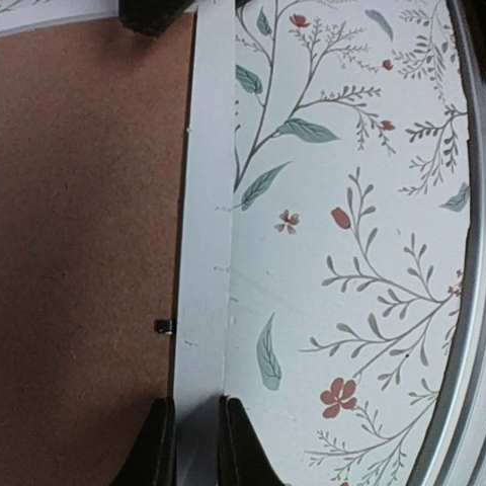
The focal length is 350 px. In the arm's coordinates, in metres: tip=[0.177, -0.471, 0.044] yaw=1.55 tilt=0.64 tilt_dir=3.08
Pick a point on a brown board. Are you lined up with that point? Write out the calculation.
Brown board: at (28, 149)
Spot straight below the gripper: (196, 408)
Error right in the picture ~ -0.062 m
Error up in the picture ~ 0.089 m
Picture right, in the arm's axes = (cos(yaw), sin(yaw)) = (cos(1.55), sin(1.55)) = (0.021, 1.000)
Picture up, in the arm's axes = (-sin(yaw), cos(yaw)) = (-1.000, 0.021)
Move = error right * picture right + error up * picture up = -0.062 * (0.021, 1.000) + 0.089 * (-1.000, 0.021) = (-0.090, -0.060) m
Target = tip + move = (0.177, -0.471) + (-0.090, -0.060) = (0.087, -0.531) m
Distance to move = sqrt((-0.090)**2 + (-0.060)**2) = 0.108 m
Lined up (within 0.02 m)? 0.108 >= 0.02, so no
